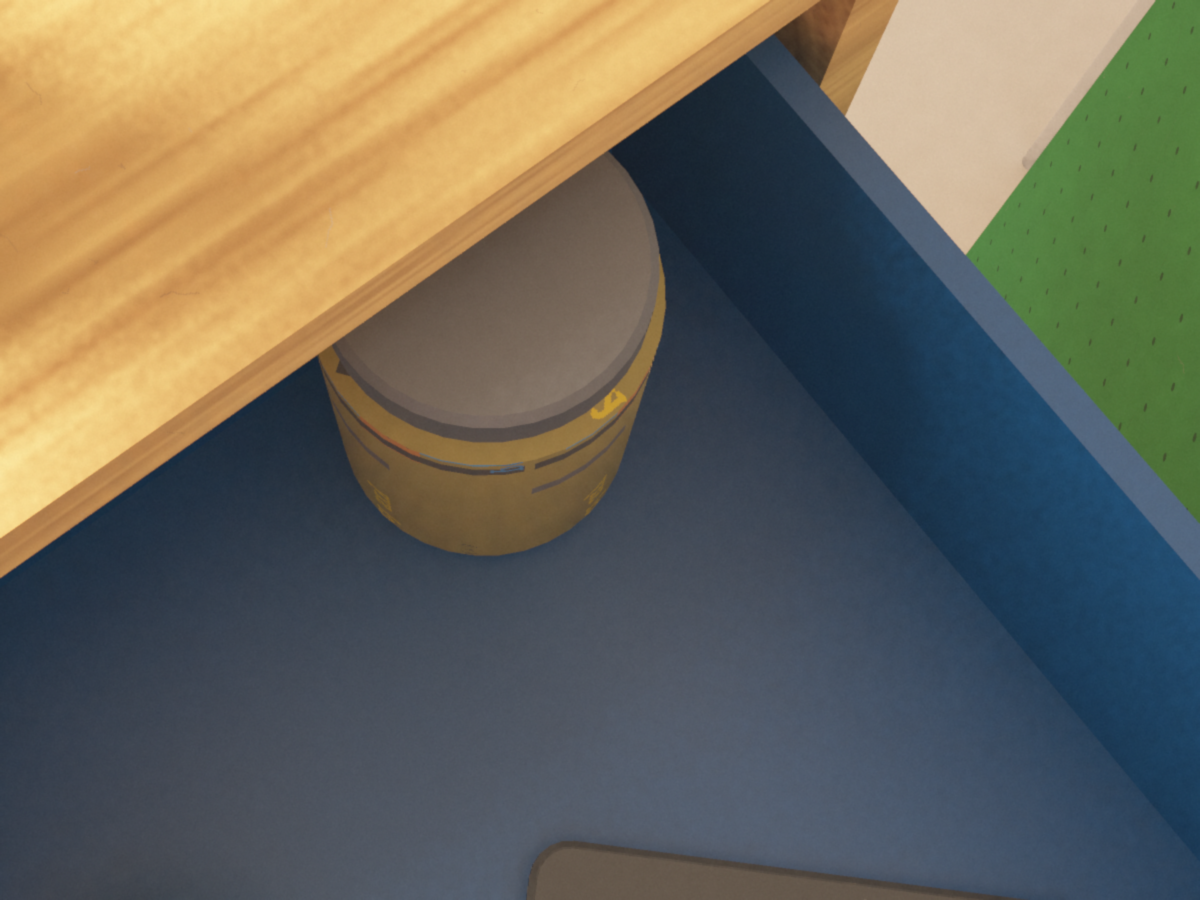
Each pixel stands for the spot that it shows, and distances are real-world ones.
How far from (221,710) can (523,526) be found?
94 millimetres

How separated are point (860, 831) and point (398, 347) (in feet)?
0.623

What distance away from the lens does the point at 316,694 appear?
1.461 ft

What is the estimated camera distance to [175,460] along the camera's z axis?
45.5 cm

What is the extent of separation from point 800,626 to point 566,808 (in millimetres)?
78

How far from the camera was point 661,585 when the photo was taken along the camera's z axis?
0.459 metres

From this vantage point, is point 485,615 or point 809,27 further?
point 485,615

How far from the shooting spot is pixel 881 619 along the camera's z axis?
1.510ft

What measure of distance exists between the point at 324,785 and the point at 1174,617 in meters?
0.211

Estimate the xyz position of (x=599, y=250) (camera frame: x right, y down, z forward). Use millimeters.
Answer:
(0, -41, 351)

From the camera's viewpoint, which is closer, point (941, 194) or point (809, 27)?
point (809, 27)

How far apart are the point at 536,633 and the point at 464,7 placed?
186mm

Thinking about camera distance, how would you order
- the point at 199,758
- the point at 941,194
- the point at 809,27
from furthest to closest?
the point at 941,194
the point at 199,758
the point at 809,27

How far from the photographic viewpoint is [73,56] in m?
0.313

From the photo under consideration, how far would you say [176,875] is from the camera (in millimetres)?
432

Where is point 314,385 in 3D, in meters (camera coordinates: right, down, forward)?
(-0.077, -0.017, 0.466)

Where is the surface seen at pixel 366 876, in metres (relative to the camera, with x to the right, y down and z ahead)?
(-0.059, 0.107, 0.435)

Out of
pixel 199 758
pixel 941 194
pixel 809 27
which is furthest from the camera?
pixel 941 194

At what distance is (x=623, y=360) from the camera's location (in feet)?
1.139

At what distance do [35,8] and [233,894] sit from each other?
0.224 m

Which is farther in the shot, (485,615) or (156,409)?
(485,615)

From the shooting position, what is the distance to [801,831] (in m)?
0.445

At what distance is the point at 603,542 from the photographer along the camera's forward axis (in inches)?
18.13
